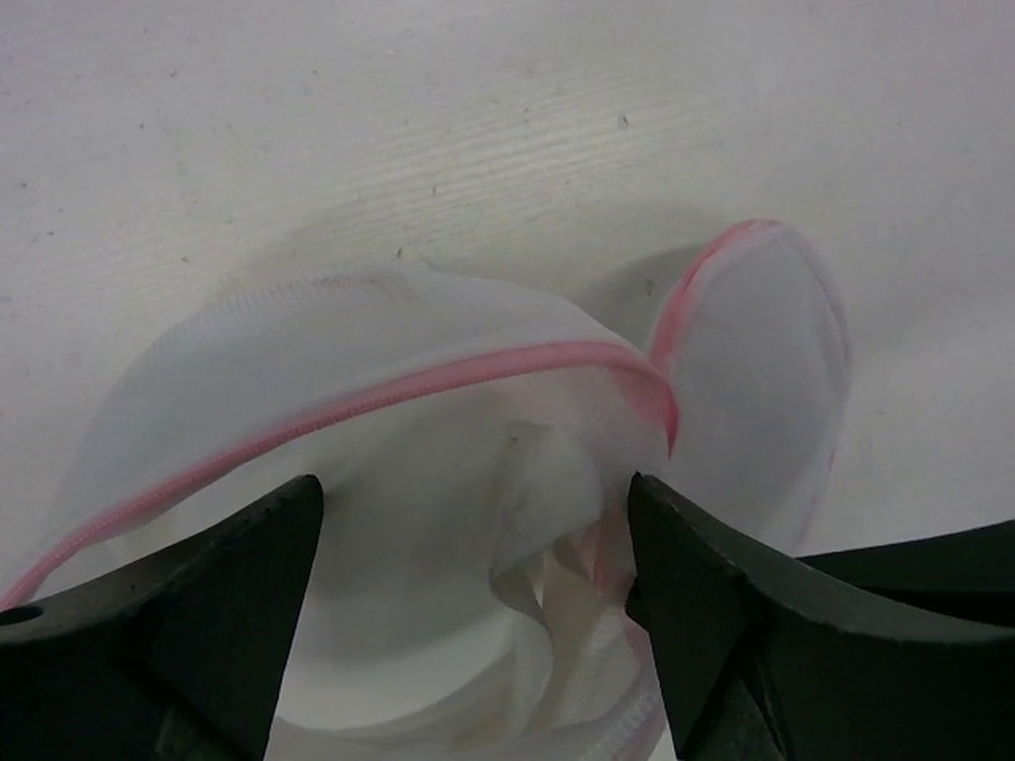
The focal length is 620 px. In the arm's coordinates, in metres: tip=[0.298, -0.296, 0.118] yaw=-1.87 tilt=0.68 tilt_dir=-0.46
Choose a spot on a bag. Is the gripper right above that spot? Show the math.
Bag: at (473, 424)
Where the gripper would land: (482, 482)
Error right in the image ≈ -0.002 m
Error up in the image ≈ 0.015 m
Image right, in the arm's axes = (cos(yaw), sin(yaw)) = (cos(-1.87), sin(-1.87)) = (-0.295, -0.956)
Image up, in the arm's axes = (-sin(yaw), cos(yaw)) = (0.956, -0.295)
Move = error right × image right + error up × image up = -0.002 × (-0.295, -0.956) + 0.015 × (0.956, -0.295) = (0.015, -0.003) m
Goal = tip + move = (0.298, -0.296) + (0.015, -0.003) = (0.313, -0.299) m
Length of the move = √(0.015² + (-0.003)²) = 0.015 m
Lined up (within 0.02 m)? 0.015 < 0.02, so yes
